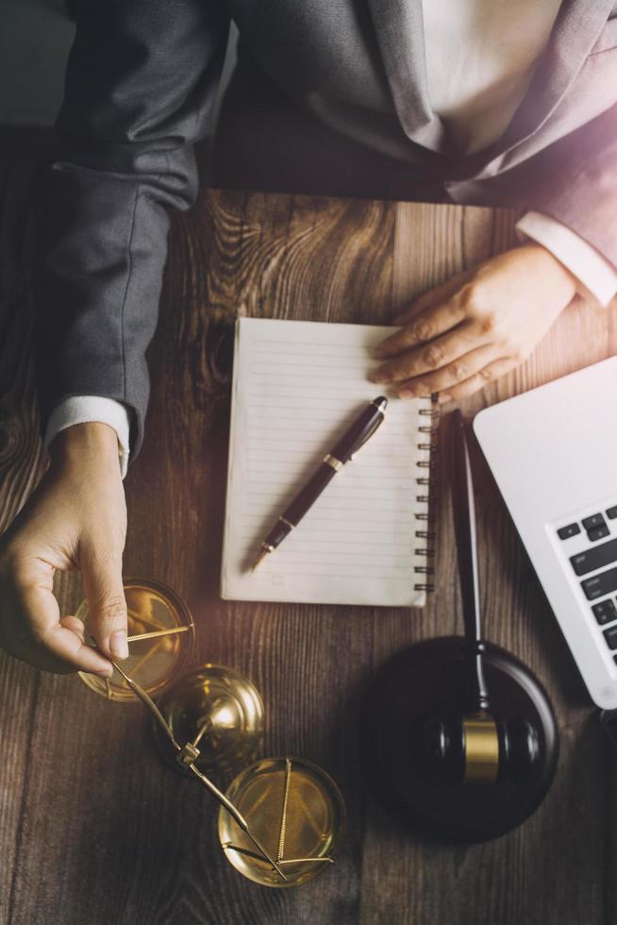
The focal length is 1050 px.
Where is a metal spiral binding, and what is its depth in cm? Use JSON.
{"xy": [426, 495], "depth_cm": 76.2}
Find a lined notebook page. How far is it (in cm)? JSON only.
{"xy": [289, 451], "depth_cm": 76.3}
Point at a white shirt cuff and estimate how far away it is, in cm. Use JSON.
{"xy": [91, 414], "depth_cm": 71.4}
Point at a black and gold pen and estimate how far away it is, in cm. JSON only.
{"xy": [325, 475], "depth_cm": 74.8}
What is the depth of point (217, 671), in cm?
73.3
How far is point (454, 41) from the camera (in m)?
0.737
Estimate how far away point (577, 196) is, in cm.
76.7
